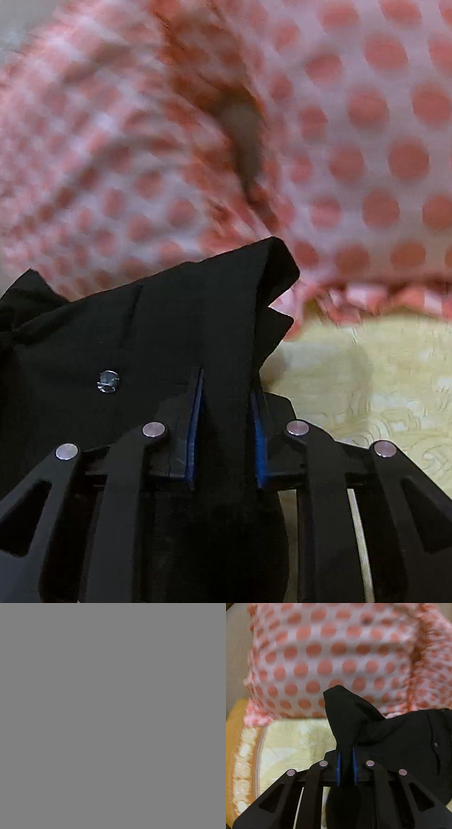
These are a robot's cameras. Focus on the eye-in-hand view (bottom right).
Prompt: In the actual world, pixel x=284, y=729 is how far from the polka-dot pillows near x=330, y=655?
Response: About 7.4 inches apart.

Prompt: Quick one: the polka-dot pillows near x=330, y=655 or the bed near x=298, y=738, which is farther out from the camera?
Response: The more distant is the bed.

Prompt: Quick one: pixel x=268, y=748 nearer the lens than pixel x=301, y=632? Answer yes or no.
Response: no

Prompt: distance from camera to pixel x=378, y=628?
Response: Looks like 5.4 inches.

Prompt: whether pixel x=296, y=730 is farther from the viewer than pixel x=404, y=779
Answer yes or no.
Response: yes

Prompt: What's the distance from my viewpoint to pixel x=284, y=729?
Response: Depth: 9.1 inches.

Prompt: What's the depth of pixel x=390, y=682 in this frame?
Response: I'd estimate 7.9 inches.

